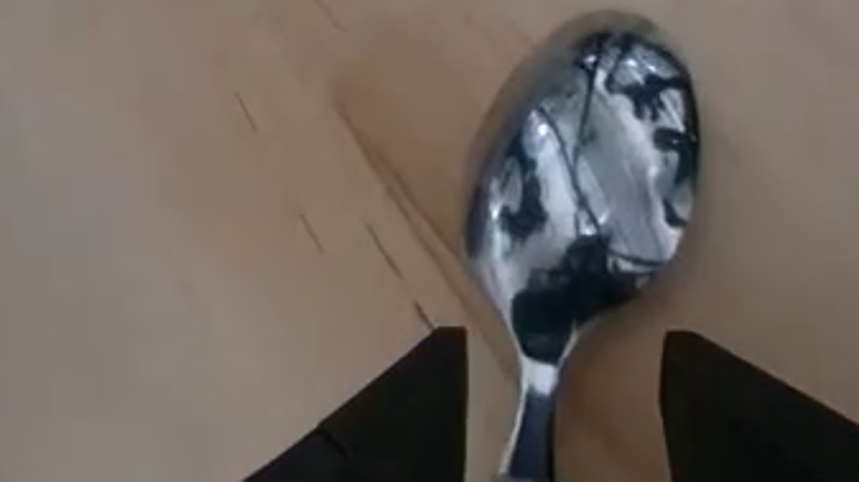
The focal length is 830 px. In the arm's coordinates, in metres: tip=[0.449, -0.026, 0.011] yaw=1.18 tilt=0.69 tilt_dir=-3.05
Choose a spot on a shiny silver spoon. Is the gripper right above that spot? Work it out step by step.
Shiny silver spoon: pixel (562, 263)
Where the gripper would land: (599, 379)
Offset right in the picture ≈ -0.002 m
Offset up in the picture ≈ 0.015 m
Picture right, in the arm's axes = (cos(yaw), sin(yaw)) = (cos(1.18), sin(1.18)) = (0.381, 0.925)
Picture up, in the arm's axes = (-sin(yaw), cos(yaw)) = (-0.925, 0.381)
Move = offset right · picture right + offset up · picture up = -0.002 · (0.381, 0.925) + 0.015 · (-0.925, 0.381) = (-0.015, 0.004) m
New position = tip + move = (0.449, -0.026) + (-0.015, 0.004) = (0.434, -0.022) m
Length of the move = √((-0.015)² + 0.004²) = 0.016 m
Lined up (within 0.02 m)? 0.016 < 0.02, so yes
